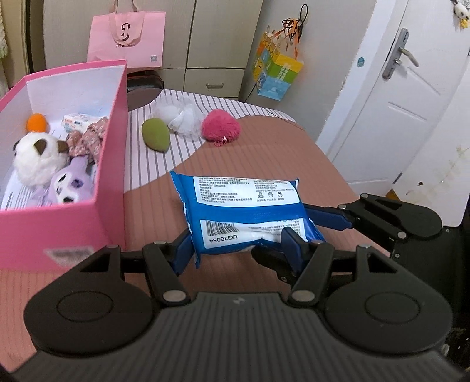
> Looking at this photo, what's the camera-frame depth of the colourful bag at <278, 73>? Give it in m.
The z-distance from the camera to the colourful bag at <278, 73> is 0.738 m.
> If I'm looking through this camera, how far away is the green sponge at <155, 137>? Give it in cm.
The green sponge at <155, 137> is at a depth of 29.5 cm.
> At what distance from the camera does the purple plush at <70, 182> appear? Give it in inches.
The purple plush at <70, 182> lies at roughly 7.4 in from the camera.
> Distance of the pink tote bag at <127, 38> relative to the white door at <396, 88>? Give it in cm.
The distance of the white door at <396, 88> from the pink tote bag at <127, 38> is about 107.8 cm.
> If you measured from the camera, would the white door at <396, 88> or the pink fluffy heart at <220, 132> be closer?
Of the white door at <396, 88> and the pink fluffy heart at <220, 132>, the lower depth value goes to the pink fluffy heart.
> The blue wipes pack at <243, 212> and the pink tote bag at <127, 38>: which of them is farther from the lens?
Between the blue wipes pack at <243, 212> and the pink tote bag at <127, 38>, the one lying at greater depth is the pink tote bag.
